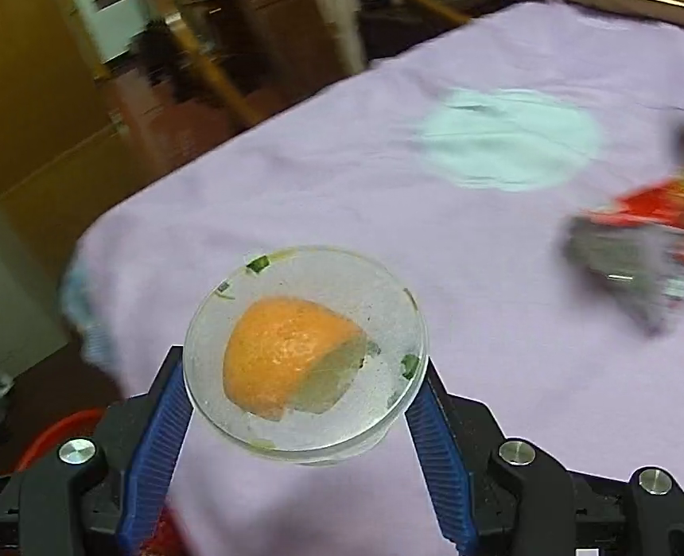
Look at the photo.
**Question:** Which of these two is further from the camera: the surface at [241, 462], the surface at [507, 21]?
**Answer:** the surface at [507, 21]

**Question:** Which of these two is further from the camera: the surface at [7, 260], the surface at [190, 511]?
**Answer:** the surface at [7, 260]

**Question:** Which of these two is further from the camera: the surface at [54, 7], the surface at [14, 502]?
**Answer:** the surface at [54, 7]

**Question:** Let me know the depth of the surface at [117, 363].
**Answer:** 288mm

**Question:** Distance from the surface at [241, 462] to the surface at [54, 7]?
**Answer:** 1642mm

